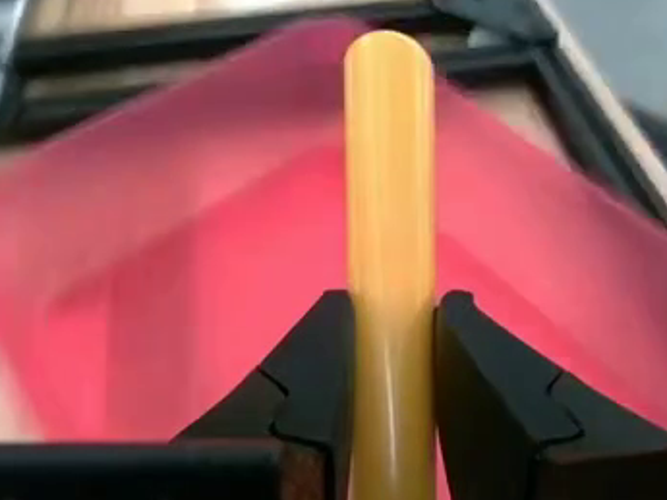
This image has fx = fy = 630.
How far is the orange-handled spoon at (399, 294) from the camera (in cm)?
10.5
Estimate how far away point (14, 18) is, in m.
0.352
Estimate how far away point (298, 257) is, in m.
0.284
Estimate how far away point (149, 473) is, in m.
0.034
